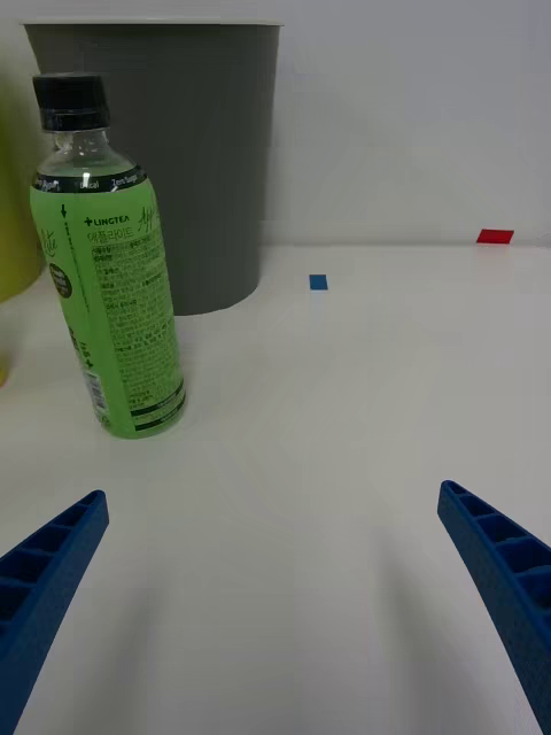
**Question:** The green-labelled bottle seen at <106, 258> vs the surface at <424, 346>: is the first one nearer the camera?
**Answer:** Yep

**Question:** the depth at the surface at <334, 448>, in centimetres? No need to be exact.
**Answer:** Approximately 30 centimetres

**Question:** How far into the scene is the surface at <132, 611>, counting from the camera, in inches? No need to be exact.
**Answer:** Approximately 8 inches

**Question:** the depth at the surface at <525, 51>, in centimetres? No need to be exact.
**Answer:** Approximately 47 centimetres

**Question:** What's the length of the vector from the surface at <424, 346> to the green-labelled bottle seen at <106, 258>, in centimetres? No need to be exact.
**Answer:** Approximately 28 centimetres

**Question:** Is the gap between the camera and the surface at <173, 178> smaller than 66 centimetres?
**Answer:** Yep

